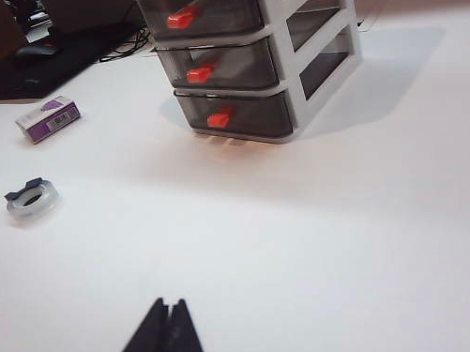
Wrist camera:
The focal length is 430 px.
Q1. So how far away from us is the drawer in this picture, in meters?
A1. 0.358 m

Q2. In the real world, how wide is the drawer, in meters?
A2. 0.039 m

